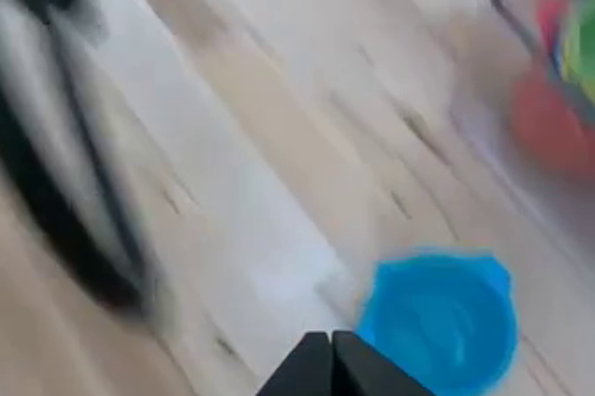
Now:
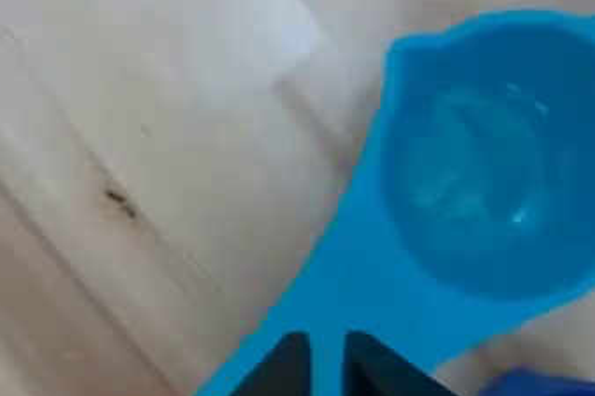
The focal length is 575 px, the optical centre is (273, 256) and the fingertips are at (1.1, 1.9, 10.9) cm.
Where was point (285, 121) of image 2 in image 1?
[320, 306]
